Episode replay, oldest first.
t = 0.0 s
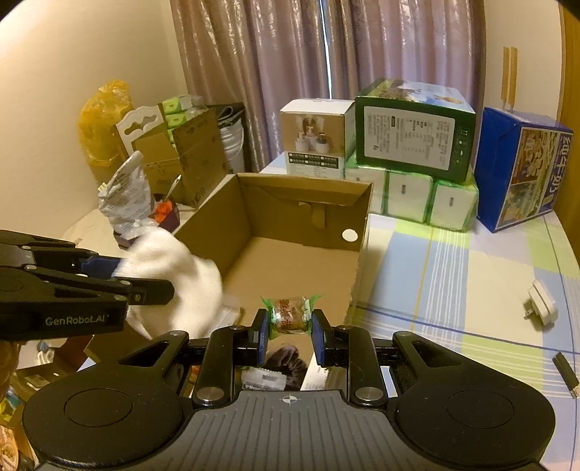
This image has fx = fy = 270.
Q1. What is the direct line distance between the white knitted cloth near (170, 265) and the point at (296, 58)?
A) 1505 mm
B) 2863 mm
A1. A

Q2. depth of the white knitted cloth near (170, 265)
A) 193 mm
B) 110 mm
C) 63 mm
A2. A

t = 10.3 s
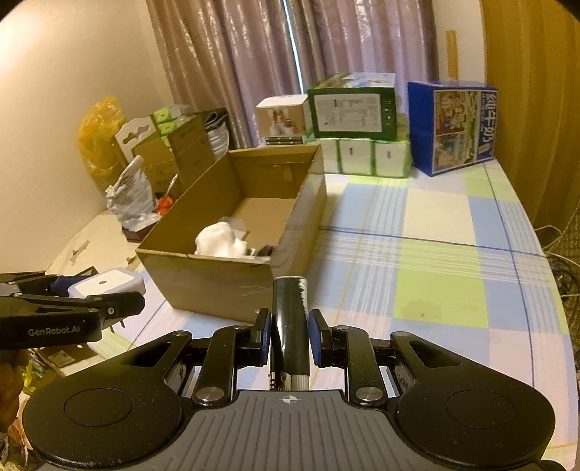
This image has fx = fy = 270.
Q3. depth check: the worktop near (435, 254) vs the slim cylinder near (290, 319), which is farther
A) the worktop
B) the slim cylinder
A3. A

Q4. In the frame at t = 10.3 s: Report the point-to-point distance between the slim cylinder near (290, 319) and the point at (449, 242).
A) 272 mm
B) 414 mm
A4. B

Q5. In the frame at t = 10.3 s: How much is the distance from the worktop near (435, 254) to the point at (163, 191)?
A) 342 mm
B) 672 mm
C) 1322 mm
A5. C

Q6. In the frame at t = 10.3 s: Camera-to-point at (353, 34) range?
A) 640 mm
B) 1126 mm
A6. B

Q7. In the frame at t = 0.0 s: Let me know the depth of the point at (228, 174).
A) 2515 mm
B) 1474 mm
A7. B

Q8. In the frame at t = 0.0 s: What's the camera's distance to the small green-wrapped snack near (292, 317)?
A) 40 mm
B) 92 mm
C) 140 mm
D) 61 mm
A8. C

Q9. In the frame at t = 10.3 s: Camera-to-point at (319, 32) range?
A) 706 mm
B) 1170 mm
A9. B

